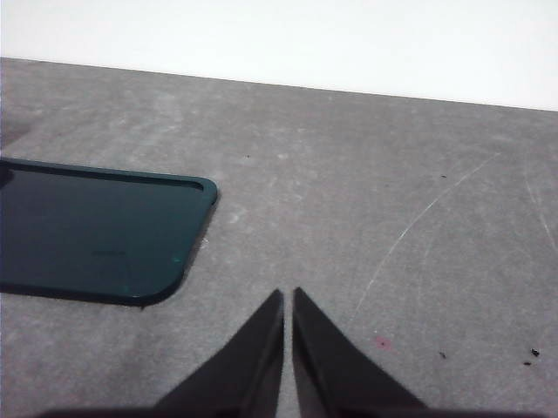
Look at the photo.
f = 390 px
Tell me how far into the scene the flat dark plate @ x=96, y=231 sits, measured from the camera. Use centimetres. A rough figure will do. 32
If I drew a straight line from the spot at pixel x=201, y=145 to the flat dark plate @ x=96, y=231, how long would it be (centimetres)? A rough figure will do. 19
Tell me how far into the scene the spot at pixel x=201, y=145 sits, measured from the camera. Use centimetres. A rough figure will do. 47
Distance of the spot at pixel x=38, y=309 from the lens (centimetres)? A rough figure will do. 25
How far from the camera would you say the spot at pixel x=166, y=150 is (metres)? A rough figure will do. 0.45
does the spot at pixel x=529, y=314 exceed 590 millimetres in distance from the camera no
